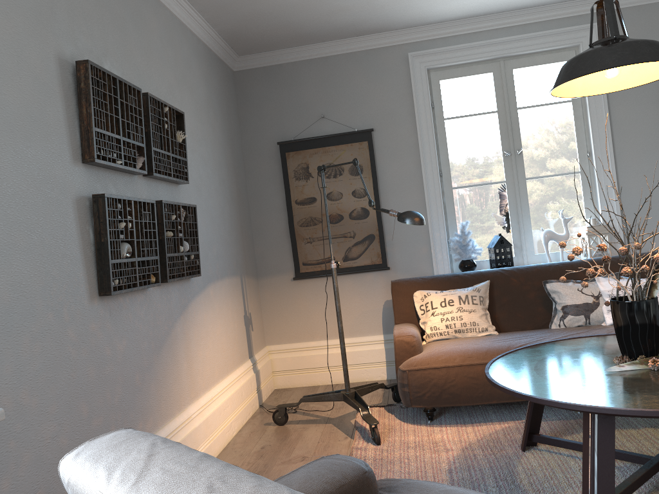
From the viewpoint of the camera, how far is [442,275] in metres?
3.99

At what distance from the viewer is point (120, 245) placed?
2.40 metres

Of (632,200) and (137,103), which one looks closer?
(137,103)

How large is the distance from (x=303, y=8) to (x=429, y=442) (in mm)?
2867

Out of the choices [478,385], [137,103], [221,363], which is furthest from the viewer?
[221,363]

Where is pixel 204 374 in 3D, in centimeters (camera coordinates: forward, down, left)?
(333, 77, 73)

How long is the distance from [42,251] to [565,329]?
293 centimetres

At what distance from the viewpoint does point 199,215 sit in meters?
3.55

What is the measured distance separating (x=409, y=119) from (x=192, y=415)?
9.16 ft

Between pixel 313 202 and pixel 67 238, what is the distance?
2.64m

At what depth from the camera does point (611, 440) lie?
201 centimetres

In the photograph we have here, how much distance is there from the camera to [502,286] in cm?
387

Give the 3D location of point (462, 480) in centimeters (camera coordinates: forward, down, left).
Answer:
(250, 104, -58)

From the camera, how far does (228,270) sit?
4000mm

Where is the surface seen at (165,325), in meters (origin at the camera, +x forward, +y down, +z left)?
(2.89, 0.42, 0.83)

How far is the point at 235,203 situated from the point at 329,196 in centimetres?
76

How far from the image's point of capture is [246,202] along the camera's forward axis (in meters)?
4.67

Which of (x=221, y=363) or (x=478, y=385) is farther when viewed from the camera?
(x=221, y=363)

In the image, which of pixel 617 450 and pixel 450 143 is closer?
pixel 617 450

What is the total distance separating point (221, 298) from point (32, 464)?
6.57 ft

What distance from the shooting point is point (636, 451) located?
8.65 feet

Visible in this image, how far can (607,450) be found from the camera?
2003 millimetres

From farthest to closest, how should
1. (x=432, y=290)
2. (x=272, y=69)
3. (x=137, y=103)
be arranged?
(x=272, y=69), (x=432, y=290), (x=137, y=103)
